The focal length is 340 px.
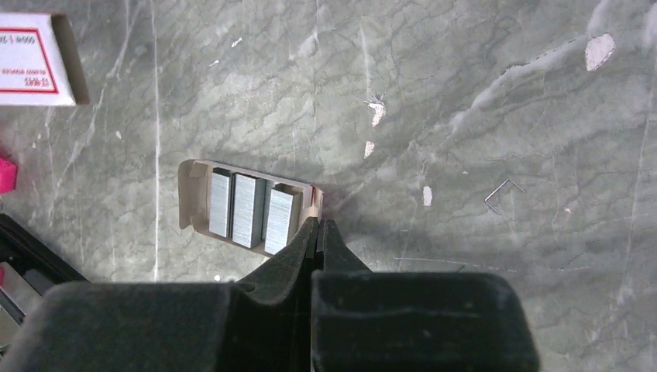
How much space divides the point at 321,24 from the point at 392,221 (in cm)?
9.1

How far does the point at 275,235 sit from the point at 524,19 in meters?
0.136

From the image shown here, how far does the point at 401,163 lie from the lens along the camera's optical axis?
0.465 feet

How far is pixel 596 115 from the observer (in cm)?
11.3

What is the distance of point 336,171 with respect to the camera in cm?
15.4

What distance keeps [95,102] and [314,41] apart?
15.5 cm

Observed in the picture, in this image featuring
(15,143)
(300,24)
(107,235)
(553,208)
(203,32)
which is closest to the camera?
(553,208)

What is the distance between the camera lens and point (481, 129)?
12.8 cm

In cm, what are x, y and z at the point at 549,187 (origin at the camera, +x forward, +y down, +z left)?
(12.2, 0.1, -7.9)

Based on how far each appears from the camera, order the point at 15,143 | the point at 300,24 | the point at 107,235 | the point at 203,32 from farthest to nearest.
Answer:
the point at 15,143
the point at 107,235
the point at 203,32
the point at 300,24

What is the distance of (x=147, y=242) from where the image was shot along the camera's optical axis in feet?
0.698

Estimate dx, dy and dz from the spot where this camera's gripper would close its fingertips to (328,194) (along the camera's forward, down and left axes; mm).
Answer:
(8, -14, -3)

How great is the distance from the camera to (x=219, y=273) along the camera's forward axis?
193mm

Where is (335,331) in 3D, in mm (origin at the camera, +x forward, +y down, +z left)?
(31, 14, 0)

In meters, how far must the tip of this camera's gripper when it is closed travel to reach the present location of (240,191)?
0.048

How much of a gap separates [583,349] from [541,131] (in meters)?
0.084

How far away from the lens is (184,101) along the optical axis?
18.1 centimetres

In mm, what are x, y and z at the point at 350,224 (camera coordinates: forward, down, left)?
(156, 18, -7)

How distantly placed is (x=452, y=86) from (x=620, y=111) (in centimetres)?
5.5

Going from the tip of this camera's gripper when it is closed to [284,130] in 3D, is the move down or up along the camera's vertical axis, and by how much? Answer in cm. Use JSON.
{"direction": "up", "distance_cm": 4.4}

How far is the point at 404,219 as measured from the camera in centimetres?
14.5

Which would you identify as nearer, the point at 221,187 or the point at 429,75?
the point at 429,75

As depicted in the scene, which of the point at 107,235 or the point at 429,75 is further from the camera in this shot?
the point at 107,235

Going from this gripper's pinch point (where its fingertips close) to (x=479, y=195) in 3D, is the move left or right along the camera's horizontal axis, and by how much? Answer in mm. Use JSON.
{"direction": "right", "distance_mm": 63}

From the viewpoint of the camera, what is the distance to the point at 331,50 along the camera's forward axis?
14.6 centimetres
